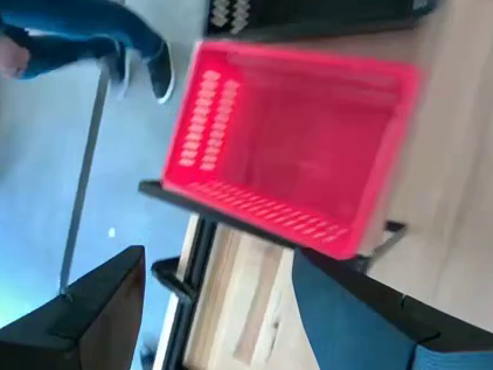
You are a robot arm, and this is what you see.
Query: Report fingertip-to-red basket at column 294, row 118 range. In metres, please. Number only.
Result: 0.215
